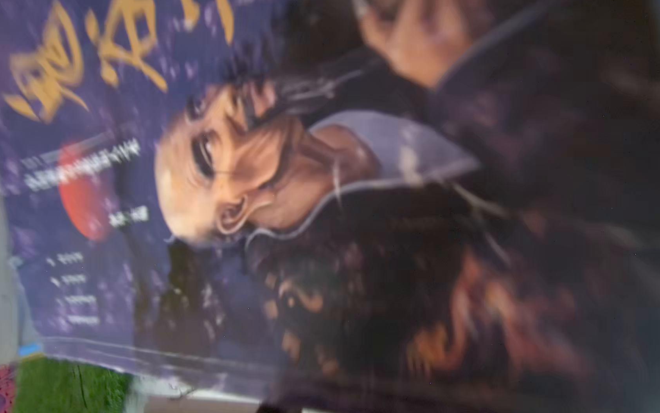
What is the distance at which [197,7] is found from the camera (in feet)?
0.23

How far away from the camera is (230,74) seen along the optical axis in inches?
2.78

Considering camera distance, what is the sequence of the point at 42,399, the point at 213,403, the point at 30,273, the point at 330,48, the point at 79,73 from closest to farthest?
the point at 330,48
the point at 79,73
the point at 30,273
the point at 213,403
the point at 42,399

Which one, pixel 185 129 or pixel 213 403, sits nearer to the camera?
pixel 185 129

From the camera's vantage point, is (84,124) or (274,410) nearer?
(274,410)

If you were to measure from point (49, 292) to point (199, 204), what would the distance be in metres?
0.09

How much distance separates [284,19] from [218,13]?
20mm

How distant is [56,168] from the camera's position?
0.330 ft

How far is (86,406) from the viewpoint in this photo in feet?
1.10

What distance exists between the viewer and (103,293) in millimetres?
101

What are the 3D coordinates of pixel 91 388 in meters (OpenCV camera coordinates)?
(-0.278, 0.199, 0.317)

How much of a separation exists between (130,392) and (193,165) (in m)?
0.42

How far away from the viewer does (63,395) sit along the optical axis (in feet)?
1.23

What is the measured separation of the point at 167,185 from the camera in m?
0.08

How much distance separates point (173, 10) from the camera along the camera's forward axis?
0.07 meters

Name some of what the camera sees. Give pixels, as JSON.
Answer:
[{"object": "blurred portrait book", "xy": [257, 165]}]

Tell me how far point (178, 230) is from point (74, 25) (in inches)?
2.73

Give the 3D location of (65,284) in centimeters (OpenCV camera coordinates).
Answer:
(-10.5, 2.9, 10.9)
